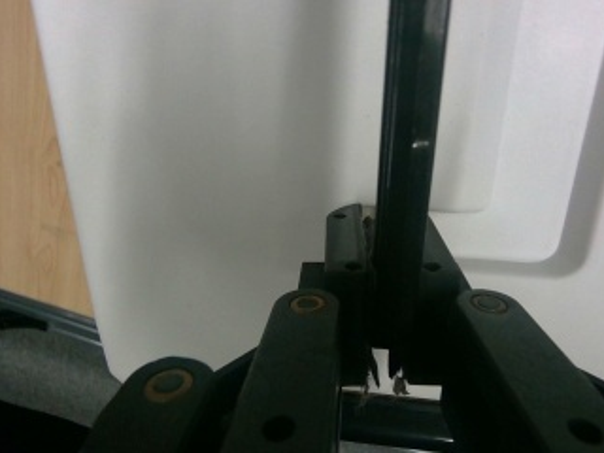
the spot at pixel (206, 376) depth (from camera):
6.2 cm
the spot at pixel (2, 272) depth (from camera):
41.1 cm
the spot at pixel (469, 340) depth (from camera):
6.7 cm
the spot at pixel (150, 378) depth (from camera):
6.2 cm
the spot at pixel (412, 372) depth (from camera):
8.0 cm
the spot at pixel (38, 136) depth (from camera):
35.4 cm
